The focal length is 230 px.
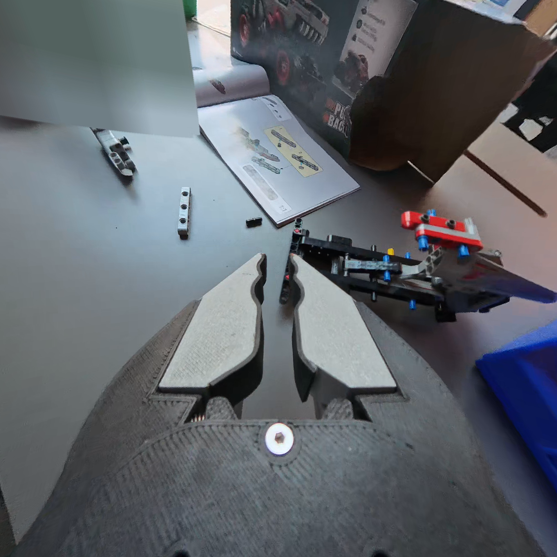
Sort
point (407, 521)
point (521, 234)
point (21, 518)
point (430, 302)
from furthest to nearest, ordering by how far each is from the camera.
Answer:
point (521, 234) → point (430, 302) → point (21, 518) → point (407, 521)

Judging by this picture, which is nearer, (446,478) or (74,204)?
(446,478)

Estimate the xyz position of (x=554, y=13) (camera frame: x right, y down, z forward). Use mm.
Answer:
(274, -263, 232)

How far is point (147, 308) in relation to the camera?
177mm

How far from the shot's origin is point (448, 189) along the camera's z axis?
0.315 meters

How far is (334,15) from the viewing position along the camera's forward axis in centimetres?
22.9

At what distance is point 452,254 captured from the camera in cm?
14.7

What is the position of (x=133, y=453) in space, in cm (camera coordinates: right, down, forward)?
(-3.2, 3.8, 5.1)

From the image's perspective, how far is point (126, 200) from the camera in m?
0.216

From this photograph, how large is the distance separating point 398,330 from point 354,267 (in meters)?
0.071

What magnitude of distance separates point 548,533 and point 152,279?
0.335m

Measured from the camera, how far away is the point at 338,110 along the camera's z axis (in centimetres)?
27.6

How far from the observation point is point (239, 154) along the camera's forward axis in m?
0.268

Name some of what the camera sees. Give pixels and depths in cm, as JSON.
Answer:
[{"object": "grey beam", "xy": [184, 211], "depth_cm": 21.3}, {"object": "black chassis", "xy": [346, 259], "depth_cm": 20.4}, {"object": "blue bin", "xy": [527, 376], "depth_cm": 15.5}]

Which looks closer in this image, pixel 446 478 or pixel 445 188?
pixel 446 478

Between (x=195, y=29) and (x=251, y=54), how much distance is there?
0.142m

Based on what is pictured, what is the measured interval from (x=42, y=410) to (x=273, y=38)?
0.430 meters

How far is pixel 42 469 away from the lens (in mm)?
129
